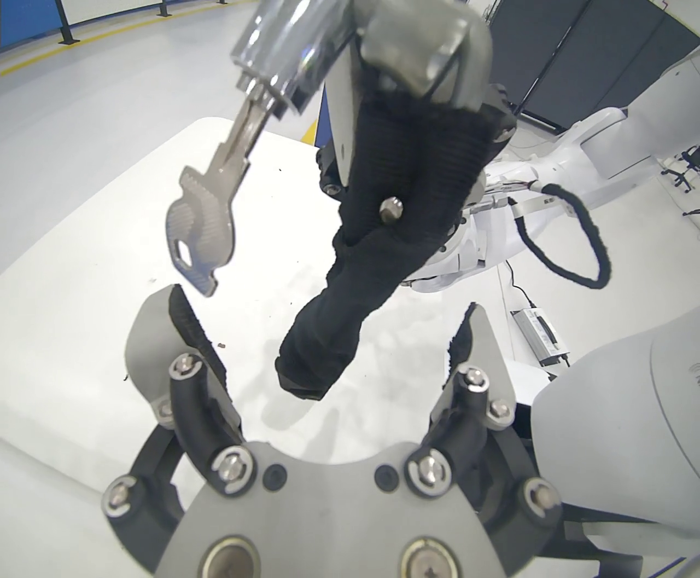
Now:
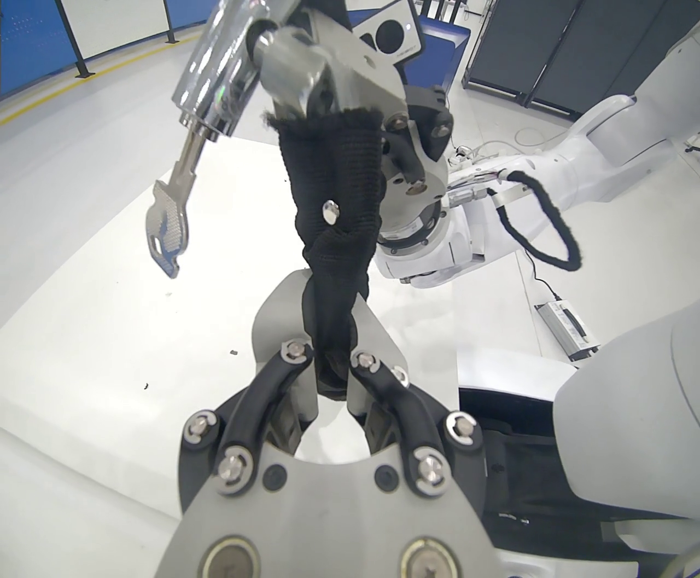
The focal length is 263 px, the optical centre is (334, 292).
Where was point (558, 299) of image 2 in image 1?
[532, 306]
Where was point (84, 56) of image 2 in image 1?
[70, 21]
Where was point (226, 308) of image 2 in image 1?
[213, 299]
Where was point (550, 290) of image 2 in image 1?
[526, 298]
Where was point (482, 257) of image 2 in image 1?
[483, 263]
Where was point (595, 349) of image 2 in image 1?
[564, 356]
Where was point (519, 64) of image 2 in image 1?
[512, 75]
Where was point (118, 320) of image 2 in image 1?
[94, 305]
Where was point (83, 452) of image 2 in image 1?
[54, 446]
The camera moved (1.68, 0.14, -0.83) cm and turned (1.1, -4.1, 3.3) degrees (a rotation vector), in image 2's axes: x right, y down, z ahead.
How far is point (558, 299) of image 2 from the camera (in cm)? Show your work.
Same point in image 1: (532, 306)
Lens distortion: too large to triangulate
Depth ≈ 122.9 cm
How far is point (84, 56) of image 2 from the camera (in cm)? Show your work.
Same point in image 1: (70, 21)
Lens distortion: too large to triangulate
Depth ≈ 220.2 cm
